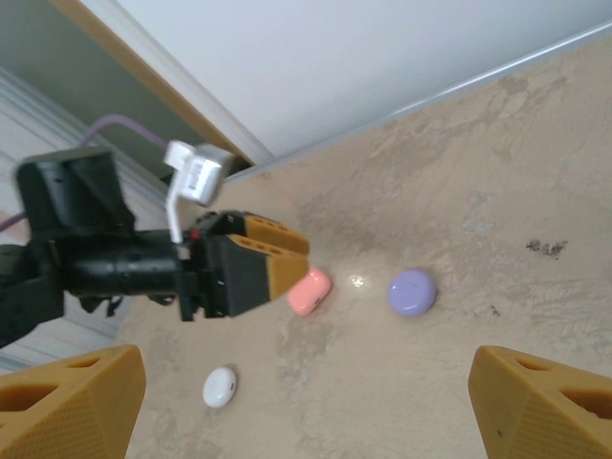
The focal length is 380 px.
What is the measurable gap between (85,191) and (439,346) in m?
0.329

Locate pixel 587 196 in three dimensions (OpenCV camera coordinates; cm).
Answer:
(25.9, -2.8, 34.1)

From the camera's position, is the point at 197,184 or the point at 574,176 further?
the point at 574,176

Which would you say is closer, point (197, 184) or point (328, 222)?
point (197, 184)

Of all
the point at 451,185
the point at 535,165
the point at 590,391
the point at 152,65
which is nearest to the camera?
the point at 590,391

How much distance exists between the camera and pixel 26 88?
31.09 inches

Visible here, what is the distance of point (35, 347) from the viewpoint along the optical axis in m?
0.739

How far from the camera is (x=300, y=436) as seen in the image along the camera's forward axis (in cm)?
39.0

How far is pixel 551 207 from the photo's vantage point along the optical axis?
35.8cm

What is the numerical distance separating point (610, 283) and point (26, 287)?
1.429 ft

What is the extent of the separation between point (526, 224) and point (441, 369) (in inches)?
6.39

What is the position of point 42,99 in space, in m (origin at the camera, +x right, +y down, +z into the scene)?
(-0.565, -0.275, 0.807)

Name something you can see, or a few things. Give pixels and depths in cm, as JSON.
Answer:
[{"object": "white charging case", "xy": [219, 386], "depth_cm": 48.0}, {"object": "round purple case", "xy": [412, 292], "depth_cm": 37.9}, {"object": "pink case", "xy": [309, 291], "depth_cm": 47.2}]

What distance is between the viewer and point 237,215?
33.1 cm

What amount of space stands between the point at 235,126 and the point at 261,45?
0.733ft

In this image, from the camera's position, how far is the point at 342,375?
39.9 cm

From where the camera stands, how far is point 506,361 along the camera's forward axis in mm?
81

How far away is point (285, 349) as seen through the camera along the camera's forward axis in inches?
18.51
